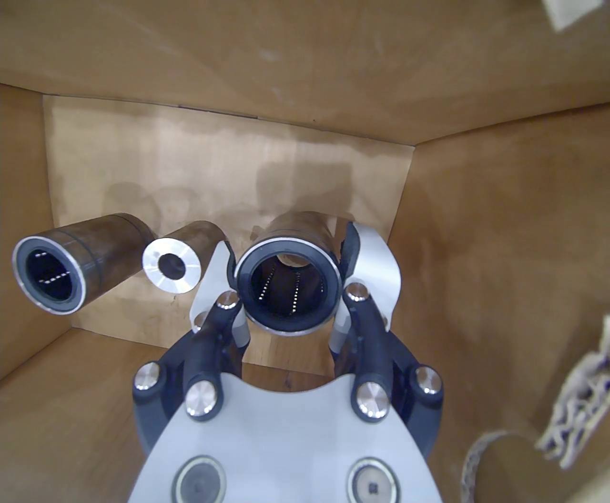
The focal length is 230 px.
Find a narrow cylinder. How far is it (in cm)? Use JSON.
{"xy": [171, 264], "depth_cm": 14.6}
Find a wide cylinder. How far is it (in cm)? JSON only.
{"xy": [50, 268], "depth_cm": 13.8}
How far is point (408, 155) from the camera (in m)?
0.158
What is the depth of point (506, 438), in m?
0.065
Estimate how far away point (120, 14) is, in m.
0.051
